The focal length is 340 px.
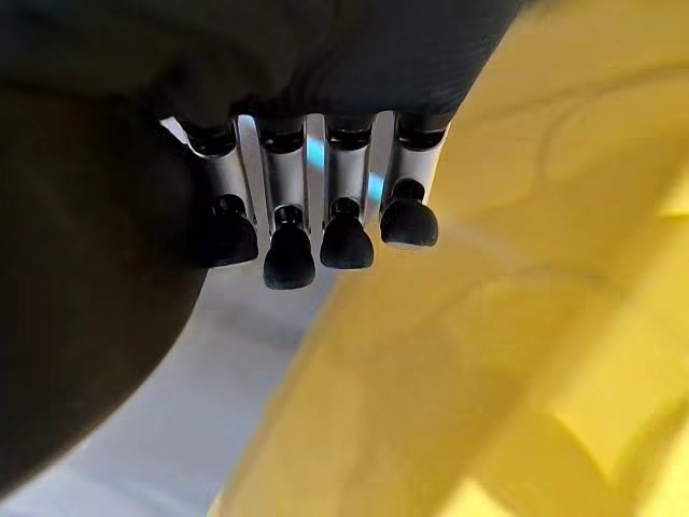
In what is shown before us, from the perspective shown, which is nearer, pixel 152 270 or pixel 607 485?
pixel 152 270

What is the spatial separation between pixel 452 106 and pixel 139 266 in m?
0.076

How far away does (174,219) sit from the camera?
0.252 feet

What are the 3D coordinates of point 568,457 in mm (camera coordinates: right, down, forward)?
(126, 95, 178)

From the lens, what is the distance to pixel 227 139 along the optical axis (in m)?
0.088

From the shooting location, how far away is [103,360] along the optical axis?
0.212 ft

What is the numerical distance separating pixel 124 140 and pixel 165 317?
1.49 inches

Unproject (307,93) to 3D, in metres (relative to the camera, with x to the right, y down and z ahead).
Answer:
(-0.004, -0.035, 0.066)

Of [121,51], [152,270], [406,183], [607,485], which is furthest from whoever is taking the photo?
[607,485]

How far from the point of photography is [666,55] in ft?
0.736

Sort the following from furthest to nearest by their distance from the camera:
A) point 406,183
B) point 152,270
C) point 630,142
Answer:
point 630,142
point 406,183
point 152,270

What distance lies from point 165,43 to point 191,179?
0.036 metres

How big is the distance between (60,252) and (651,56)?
35.3 cm

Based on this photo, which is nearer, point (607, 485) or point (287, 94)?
point (287, 94)

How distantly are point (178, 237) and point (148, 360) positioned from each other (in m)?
0.028

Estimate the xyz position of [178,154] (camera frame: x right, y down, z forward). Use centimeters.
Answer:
(-3.4, -2.7, 7.7)

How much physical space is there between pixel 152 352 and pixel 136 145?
0.142ft

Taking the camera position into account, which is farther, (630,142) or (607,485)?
(630,142)

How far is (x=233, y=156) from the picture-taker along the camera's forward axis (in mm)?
93

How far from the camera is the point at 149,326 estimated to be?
0.074 meters

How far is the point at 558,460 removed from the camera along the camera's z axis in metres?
0.180

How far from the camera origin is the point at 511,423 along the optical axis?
200 mm

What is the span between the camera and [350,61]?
60 millimetres
